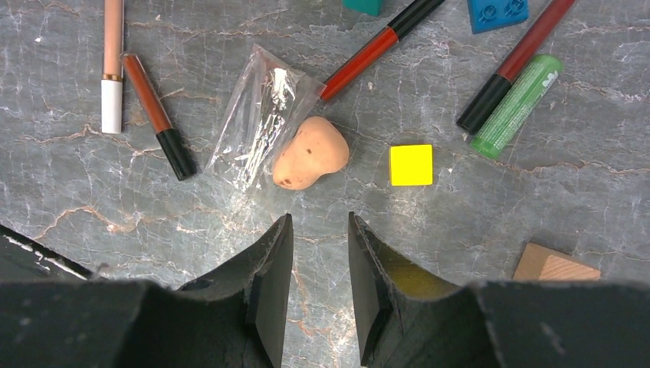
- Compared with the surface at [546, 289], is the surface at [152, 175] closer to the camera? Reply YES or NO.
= NO
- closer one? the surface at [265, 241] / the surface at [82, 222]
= surface at [265, 241]
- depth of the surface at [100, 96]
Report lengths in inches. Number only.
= 10.3
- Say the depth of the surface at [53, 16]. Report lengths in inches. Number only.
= 10.3
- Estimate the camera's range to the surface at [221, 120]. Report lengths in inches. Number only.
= 9.8
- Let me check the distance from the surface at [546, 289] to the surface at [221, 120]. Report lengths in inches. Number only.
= 9.6
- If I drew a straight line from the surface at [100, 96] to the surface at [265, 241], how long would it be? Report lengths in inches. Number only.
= 9.3
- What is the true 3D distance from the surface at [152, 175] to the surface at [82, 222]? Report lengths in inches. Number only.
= 3.1
